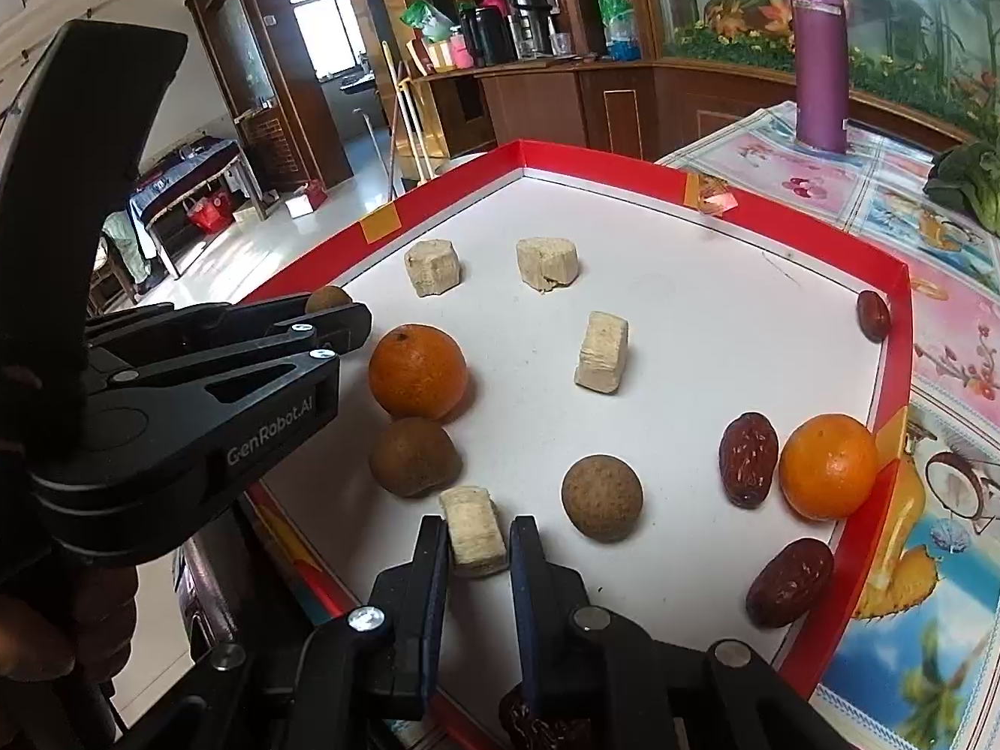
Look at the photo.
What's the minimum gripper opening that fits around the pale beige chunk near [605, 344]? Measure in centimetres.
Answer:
1.5cm
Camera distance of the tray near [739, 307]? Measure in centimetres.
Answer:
18.0cm
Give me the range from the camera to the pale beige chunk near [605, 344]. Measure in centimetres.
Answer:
14.6cm
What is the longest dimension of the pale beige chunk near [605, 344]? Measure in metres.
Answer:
0.026m
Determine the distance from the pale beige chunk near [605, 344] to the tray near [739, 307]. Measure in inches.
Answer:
3.4in
